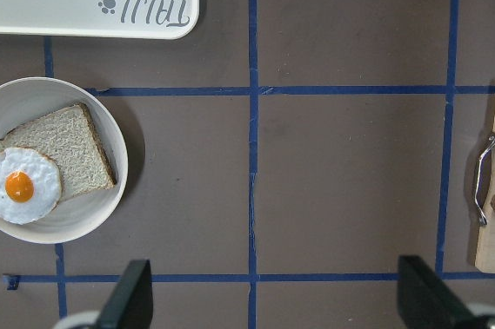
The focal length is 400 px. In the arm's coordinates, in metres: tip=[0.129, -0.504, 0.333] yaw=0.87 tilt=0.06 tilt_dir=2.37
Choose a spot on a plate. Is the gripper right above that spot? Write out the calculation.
Plate: at (93, 216)
Going straight down, the gripper lands at: (251, 152)
Offset right in the image: about -0.196 m
Offset up in the image: about -0.074 m
Image right, in the arm's axes = (cos(yaw), sin(yaw)) = (cos(0.87), sin(0.87)) = (0.645, 0.764)
Image up, in the arm's axes = (-sin(yaw), cos(yaw)) = (-0.764, 0.645)
Move = offset right * image right + offset up * image up = -0.196 * (0.645, 0.764) + (-0.074) * (-0.764, 0.645) = (-0.070, -0.197) m
New position = tip + move = (0.129, -0.504) + (-0.070, -0.197) = (0.059, -0.701) m
Length of the move = sqrt((-0.070)^2 + (-0.197)^2) = 0.209 m
Lined up (within 0.02 m)? 0.209 >= 0.02, so no
